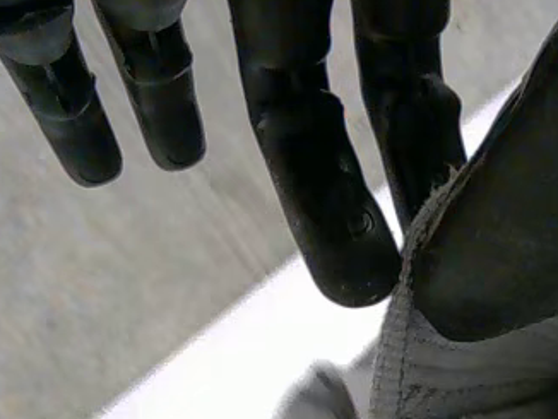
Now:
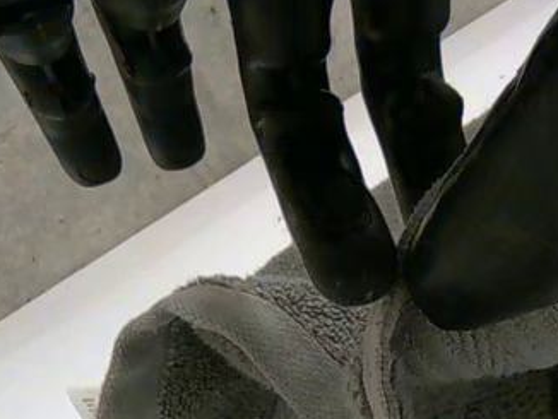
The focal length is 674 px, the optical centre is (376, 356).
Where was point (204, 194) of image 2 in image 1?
[259, 292]
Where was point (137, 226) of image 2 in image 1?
[199, 327]
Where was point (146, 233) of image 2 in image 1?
[208, 333]
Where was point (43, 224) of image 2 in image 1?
[110, 336]
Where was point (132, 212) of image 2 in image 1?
[193, 314]
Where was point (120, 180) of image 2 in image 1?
[180, 285]
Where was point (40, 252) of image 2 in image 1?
[109, 363]
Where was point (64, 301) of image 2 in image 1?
[136, 411]
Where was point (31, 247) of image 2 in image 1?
[100, 359]
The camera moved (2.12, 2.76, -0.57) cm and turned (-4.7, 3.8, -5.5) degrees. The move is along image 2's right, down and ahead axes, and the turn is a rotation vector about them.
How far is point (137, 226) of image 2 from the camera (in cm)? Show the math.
Match in image 1: (199, 327)
Lens distortion: small
Without the rotation = (199, 327) rotated by (4.7, -3.8, 5.5) degrees = (155, 251)
Shift in y = 251 - 226 = 25 px
Pixels from centre = 251 - 356 = -105 px
Depth = (focal length · move down - pixels from centre · move ahead) / shift = (674 · 2.76 - (-105) · (-0.57)) / 25 = (1860.24 - 59.85) / 25 = 1800.39 / 25 = 72.0 cm
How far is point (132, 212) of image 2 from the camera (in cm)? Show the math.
Match in image 1: (193, 314)
Lens distortion: small
Without the rotation = (193, 314) rotated by (4.7, -3.8, 5.5) degrees = (150, 237)
Shift in y = 237 - 212 = 25 px
Pixels from centre = 237 - 356 = -119 px
Depth = (focal length · move down - pixels from centre · move ahead) / shift = (674 · 2.76 - (-119) · (-0.57)) / 25 = (1860.24 - 67.83) / 25 = 1792.41 / 25 = 71.7 cm
